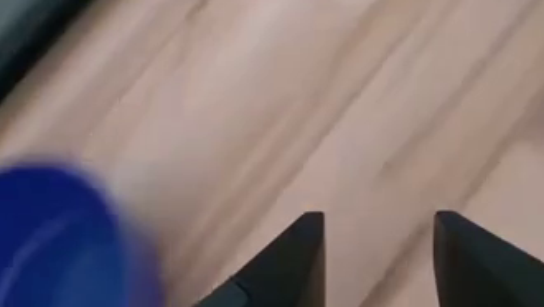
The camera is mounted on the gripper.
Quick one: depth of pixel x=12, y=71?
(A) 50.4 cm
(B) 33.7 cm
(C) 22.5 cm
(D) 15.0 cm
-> (B) 33.7 cm
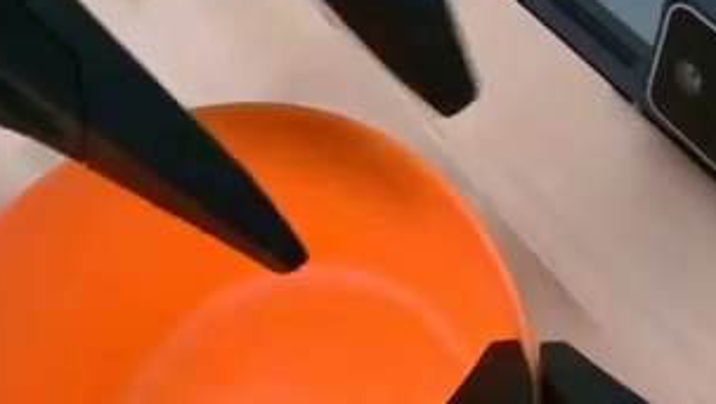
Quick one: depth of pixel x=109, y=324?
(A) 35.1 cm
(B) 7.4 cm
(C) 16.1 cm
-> (C) 16.1 cm
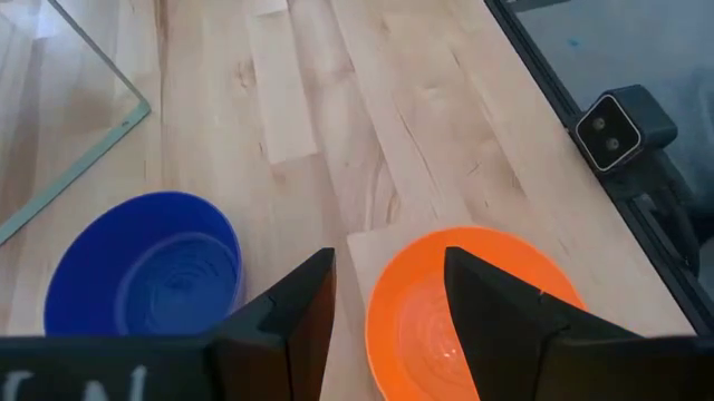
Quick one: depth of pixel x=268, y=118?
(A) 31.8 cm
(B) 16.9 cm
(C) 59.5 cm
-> (A) 31.8 cm
